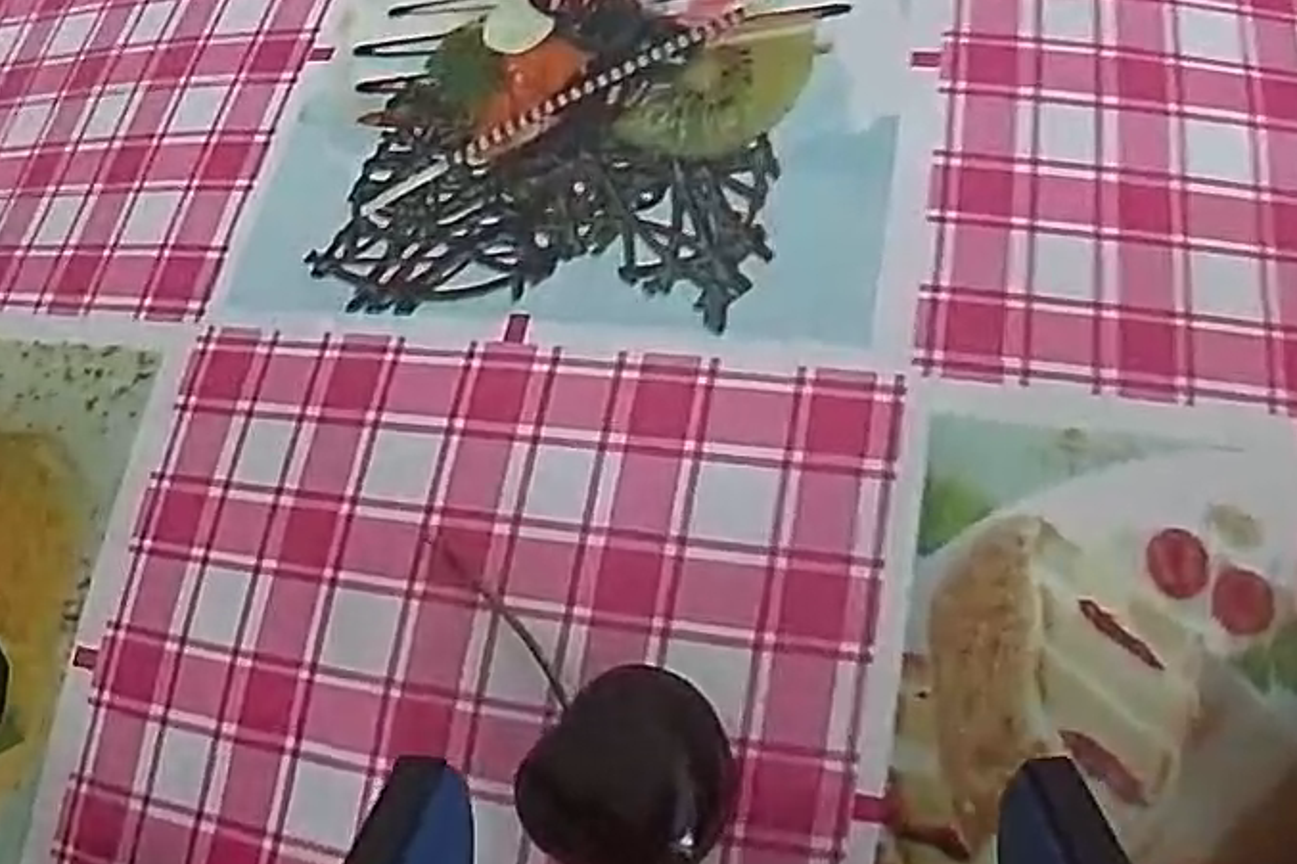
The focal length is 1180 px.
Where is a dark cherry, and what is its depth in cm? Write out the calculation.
Location: (629, 786)
Edge pixels: (556, 722), (715, 841)
Apparent size = √((715 − 556)² + (841 − 722)²) = 199 px
Real size ≈ 2.4 cm
Depth = focal length × real size / apparent size = 1180 × 2.4 / 199 = 14.2 cm
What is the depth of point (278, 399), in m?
0.186
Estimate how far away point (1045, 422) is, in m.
0.165
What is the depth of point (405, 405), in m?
0.181
